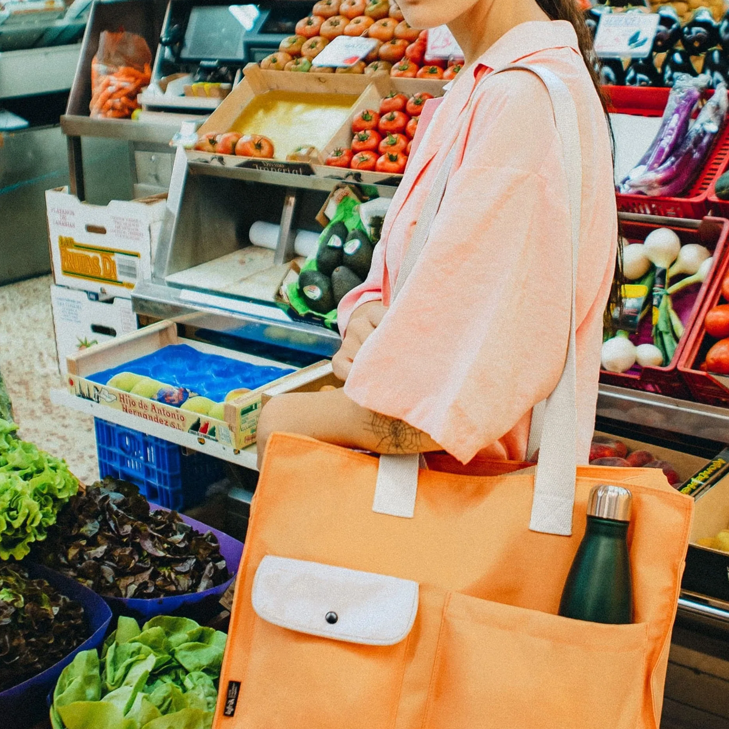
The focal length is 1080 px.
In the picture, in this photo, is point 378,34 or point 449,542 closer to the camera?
point 449,542

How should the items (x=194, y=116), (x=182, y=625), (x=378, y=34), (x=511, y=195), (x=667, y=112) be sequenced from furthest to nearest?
(x=194, y=116), (x=378, y=34), (x=667, y=112), (x=182, y=625), (x=511, y=195)

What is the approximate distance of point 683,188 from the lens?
3.00m

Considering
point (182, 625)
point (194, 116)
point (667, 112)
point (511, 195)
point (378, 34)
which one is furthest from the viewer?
point (194, 116)

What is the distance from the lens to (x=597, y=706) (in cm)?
122

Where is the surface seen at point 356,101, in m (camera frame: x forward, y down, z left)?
(3.76, -0.89, 0.03)

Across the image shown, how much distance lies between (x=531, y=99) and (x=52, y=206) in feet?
12.6

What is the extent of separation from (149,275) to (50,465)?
1755mm

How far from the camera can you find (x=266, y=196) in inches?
165

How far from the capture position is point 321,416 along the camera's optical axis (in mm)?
1337

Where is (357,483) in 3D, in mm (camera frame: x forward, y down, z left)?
(1302, 145, 8)

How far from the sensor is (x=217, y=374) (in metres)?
3.49

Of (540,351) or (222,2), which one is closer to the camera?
(540,351)

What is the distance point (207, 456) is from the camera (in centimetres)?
350

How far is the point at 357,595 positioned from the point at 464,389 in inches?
11.2

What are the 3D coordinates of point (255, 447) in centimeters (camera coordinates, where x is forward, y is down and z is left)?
(293, 23, 30)

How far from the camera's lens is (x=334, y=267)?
3.24 m

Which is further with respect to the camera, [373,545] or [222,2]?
[222,2]

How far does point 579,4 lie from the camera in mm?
1776

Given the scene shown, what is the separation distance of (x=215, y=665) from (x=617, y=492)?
1.08m

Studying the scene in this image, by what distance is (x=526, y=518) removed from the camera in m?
1.26

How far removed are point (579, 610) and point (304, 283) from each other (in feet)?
7.08

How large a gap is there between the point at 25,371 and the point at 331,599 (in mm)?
4676
